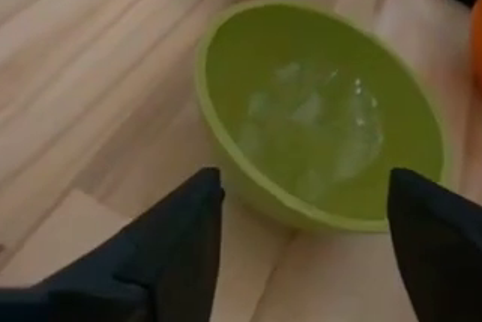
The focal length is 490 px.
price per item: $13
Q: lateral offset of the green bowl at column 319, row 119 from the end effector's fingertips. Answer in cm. Something like 3.0 cm right.
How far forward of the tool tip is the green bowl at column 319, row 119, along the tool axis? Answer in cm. 27.0 cm.
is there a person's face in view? no, there isn't
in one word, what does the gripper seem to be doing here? grasping
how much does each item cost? each item costs $13.
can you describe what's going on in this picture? a green bowl sits tilted-looking on a light wooden surface, with some pale shiny patches inside it. two dark gripper fingers reach in from the bottom, one on each side of the bowl's near edge. a bit of something orange shows at the right edge.
